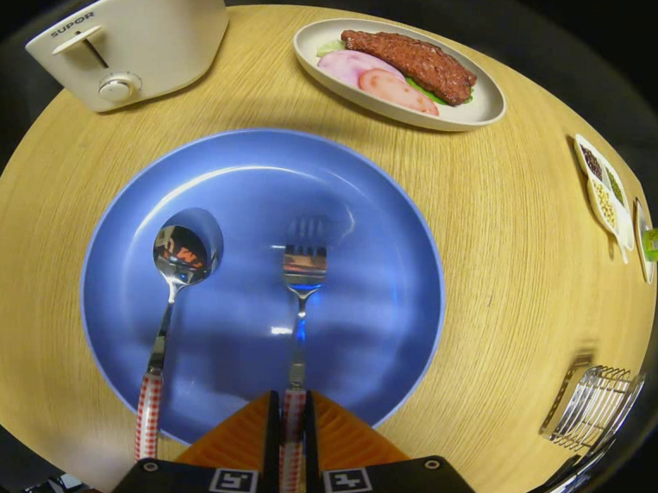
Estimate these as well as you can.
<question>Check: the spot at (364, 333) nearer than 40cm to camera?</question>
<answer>yes</answer>
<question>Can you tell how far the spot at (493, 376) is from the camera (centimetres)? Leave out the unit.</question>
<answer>17</answer>
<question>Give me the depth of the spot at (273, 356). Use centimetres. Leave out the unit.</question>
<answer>15</answer>
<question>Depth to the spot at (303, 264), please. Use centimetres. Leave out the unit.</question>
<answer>15</answer>
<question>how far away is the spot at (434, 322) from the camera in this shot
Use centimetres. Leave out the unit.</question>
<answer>14</answer>
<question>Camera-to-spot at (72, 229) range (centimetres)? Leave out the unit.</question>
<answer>16</answer>
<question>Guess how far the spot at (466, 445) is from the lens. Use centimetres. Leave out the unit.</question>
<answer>16</answer>
